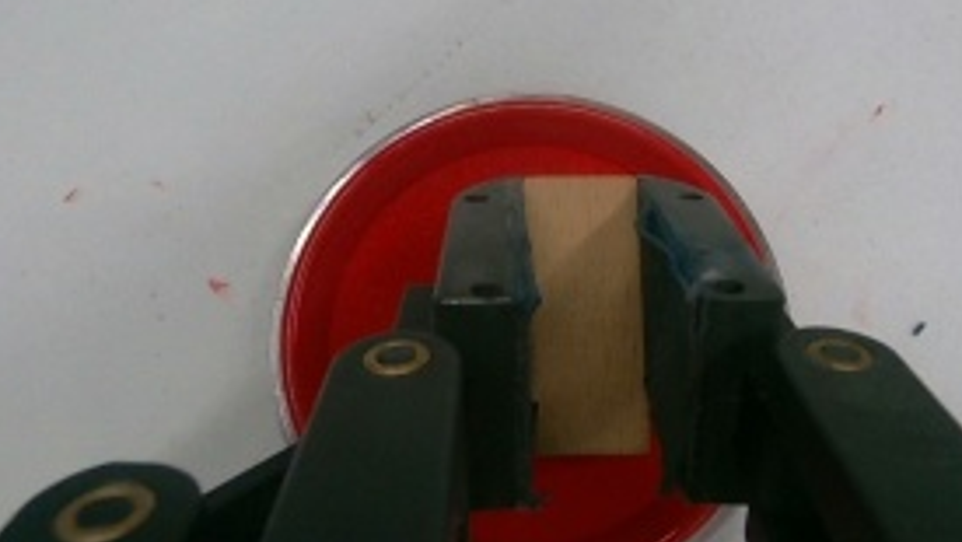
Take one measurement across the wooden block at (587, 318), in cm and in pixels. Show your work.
True size ≈ 3.7 cm
Endpoints: (582, 181), (593, 453)
Size in pixels = √((593 − 582)² + (453 − 181)²) = 272 px
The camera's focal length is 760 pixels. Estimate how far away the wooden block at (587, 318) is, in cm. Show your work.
Depth = focal length × true size ÷ size in pixels = 760 × 3.7 ÷ 272 = 10.3 cm
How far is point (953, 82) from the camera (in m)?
0.138
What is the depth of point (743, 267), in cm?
8.6
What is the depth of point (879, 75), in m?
0.139
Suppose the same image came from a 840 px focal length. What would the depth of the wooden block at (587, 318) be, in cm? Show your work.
Depth = focal length × true size ÷ size in pixels = 840 × 3.7 ÷ 272 = 11.4 cm
